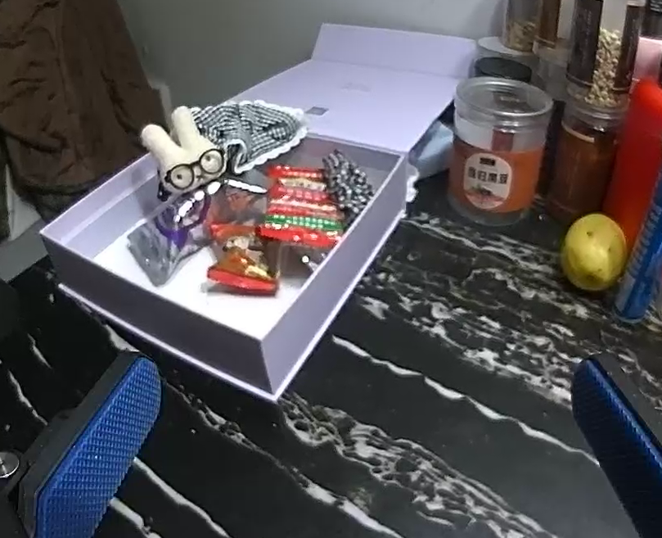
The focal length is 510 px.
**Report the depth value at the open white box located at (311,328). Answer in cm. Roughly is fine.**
33

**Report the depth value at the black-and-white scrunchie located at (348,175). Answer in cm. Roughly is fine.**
39

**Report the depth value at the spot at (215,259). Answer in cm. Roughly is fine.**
41

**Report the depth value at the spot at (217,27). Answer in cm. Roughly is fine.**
80

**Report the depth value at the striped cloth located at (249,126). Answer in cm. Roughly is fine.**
42

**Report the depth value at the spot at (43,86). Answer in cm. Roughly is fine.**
74

